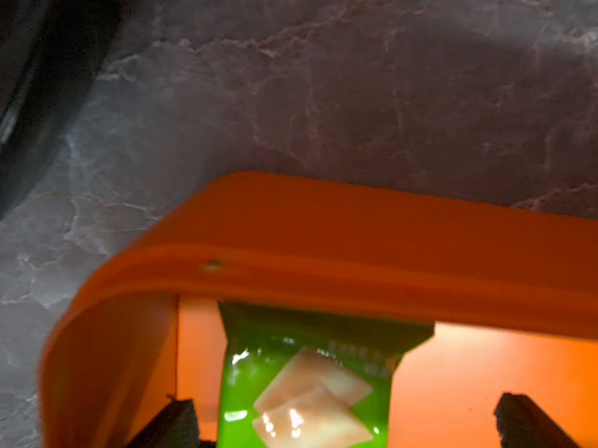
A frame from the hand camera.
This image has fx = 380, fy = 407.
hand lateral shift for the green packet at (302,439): 1.1 cm left.
